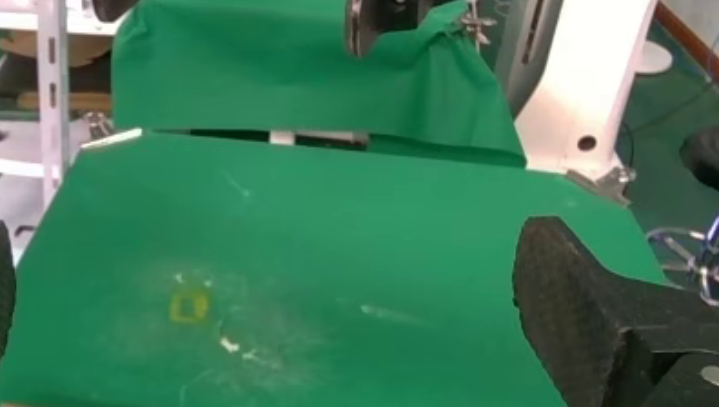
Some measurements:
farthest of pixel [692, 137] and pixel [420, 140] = pixel [692, 137]
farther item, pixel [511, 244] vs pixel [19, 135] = pixel [19, 135]
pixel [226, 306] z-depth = 0.67 m
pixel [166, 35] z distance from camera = 1.30 m
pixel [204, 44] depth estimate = 1.31 m
